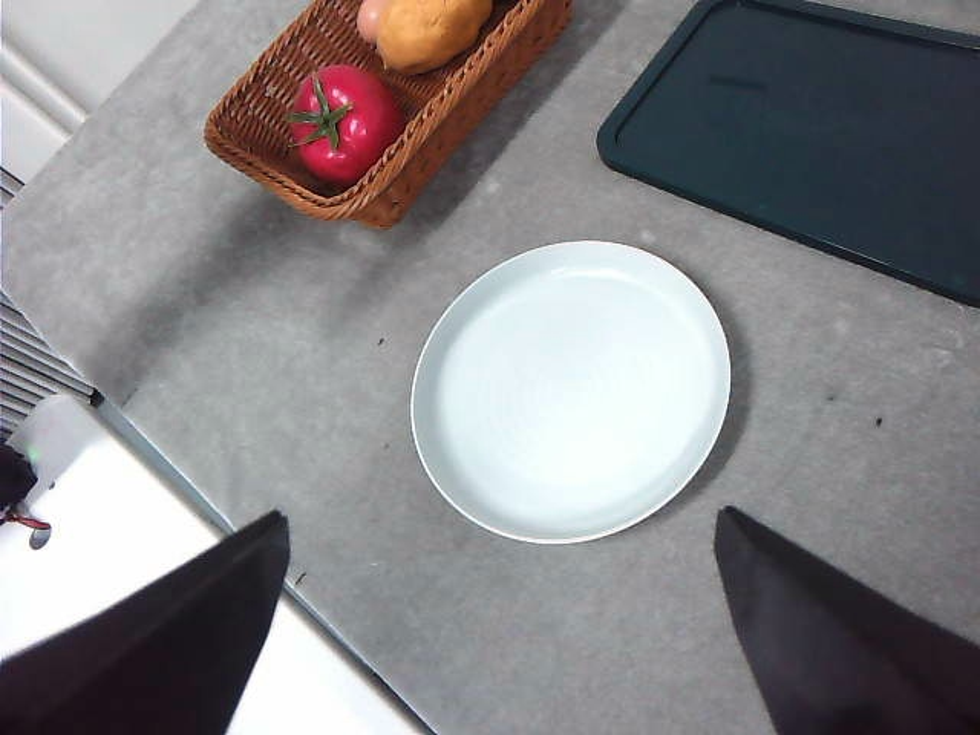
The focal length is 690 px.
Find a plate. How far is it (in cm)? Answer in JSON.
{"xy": [570, 391], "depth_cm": 40.2}
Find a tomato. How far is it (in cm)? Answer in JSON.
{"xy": [343, 123], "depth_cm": 48.8}
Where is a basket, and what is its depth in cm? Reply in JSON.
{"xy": [406, 144], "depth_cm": 45.0}
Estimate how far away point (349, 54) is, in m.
0.58
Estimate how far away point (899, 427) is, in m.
0.34
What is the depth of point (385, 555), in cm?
40.1
